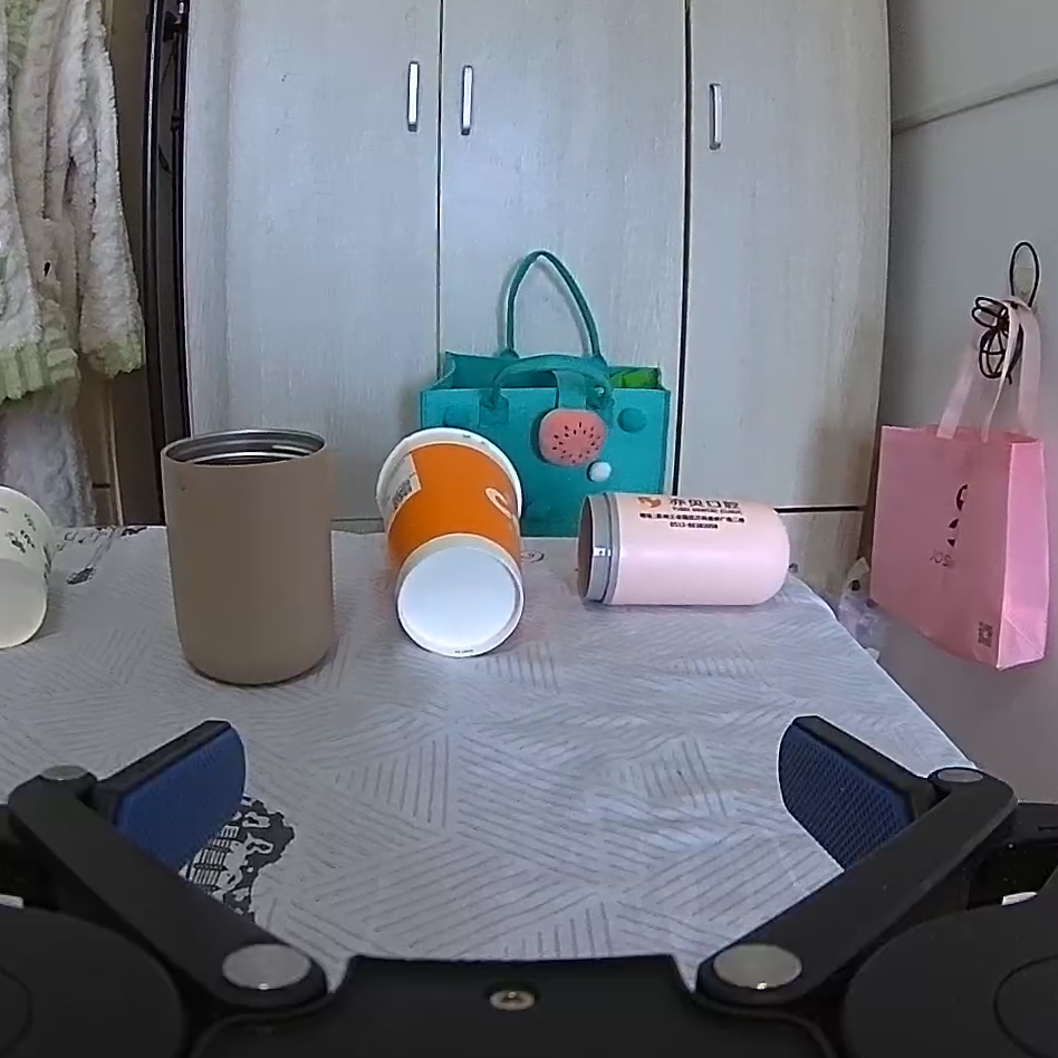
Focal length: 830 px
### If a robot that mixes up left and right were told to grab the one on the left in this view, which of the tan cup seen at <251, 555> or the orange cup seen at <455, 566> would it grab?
The orange cup

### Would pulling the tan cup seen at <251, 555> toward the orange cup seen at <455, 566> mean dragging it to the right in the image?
Yes

